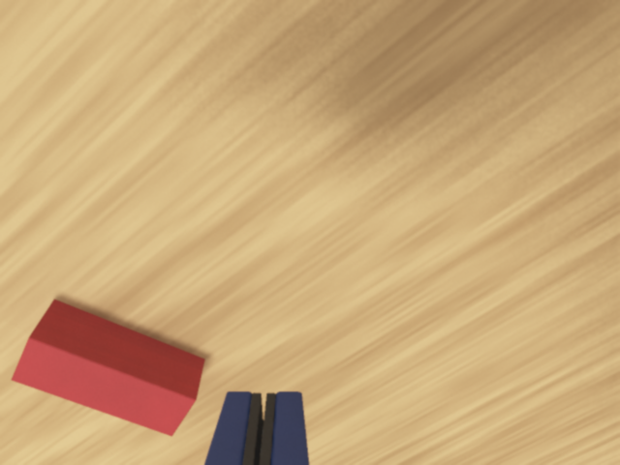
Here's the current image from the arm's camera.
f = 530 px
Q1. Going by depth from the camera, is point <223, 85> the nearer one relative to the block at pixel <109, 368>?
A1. yep

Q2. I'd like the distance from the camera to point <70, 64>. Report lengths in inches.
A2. Roughly 7.5 inches.

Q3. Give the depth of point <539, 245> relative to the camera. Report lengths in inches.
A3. 9.2 inches from the camera.

